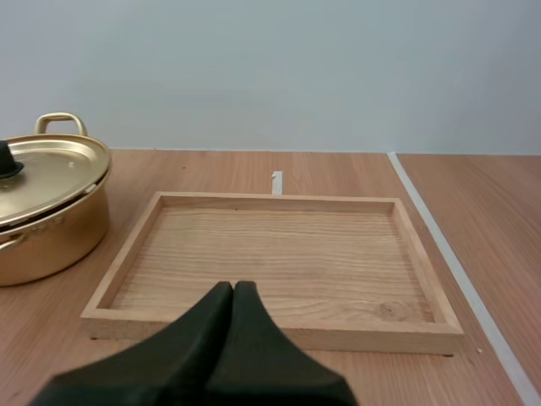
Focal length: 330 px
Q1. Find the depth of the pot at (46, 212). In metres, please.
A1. Approximately 0.248 metres

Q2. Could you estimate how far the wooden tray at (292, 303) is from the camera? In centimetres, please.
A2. Approximately 25.5 centimetres

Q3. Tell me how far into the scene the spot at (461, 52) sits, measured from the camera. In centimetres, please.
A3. Approximately 39.9 centimetres

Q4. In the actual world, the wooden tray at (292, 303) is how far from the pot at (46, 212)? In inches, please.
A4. Approximately 7.9 inches

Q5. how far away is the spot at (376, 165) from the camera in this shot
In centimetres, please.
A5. Approximately 45.0 centimetres

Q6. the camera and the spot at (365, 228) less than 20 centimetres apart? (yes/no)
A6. No

